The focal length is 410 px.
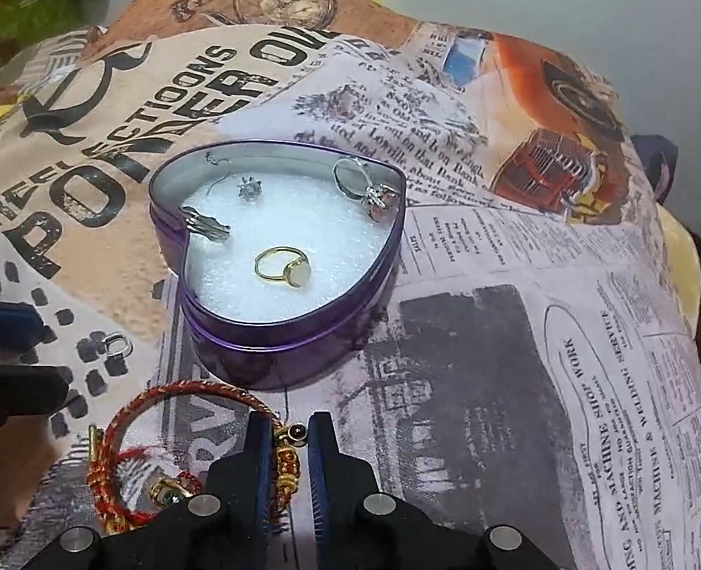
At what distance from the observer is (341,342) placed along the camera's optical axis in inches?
5.27

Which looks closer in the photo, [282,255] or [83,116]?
[282,255]

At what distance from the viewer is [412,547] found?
0.210ft

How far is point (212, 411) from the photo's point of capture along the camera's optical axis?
11.9 cm

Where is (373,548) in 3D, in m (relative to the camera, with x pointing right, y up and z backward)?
(0.006, -0.050, -0.067)

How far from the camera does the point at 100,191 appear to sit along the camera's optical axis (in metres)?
0.170

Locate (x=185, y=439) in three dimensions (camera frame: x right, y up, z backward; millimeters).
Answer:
(-50, -47, -111)

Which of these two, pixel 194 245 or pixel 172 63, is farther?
pixel 172 63

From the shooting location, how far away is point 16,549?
0.072m

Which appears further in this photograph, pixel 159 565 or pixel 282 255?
pixel 282 255

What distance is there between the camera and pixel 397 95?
251 mm

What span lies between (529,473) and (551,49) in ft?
2.261

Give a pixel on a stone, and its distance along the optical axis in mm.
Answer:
[361,189], 167 mm

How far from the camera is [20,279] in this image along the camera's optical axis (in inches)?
5.28

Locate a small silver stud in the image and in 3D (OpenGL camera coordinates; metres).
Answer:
(250, 189), at (-0.040, 0.040, -0.162)

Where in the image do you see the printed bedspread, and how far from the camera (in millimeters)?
(526,351), 151 millimeters

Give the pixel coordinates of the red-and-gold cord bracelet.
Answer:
[177,410]

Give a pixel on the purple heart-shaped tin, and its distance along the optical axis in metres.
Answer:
[288,344], 0.116 metres

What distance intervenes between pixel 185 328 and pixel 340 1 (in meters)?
0.515

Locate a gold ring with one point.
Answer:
[282, 270]

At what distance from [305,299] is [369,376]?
35mm

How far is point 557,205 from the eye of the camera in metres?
0.258

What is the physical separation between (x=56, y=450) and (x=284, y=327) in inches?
3.37
